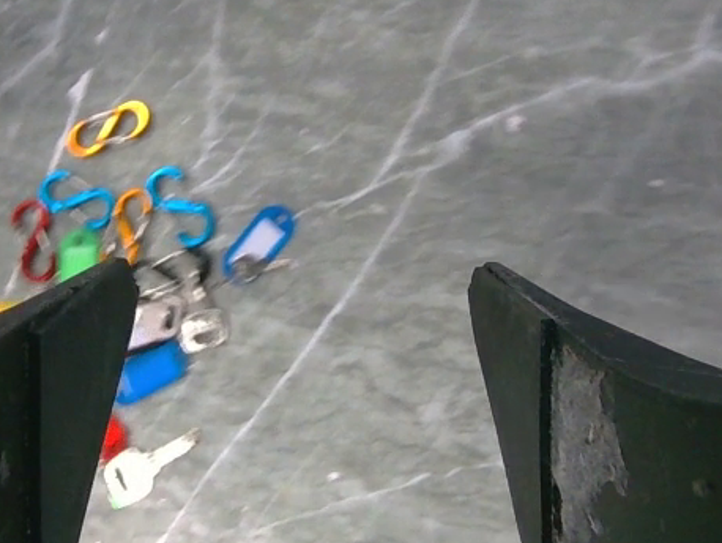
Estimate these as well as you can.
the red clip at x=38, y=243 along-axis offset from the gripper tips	12.8 cm
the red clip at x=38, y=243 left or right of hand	Left
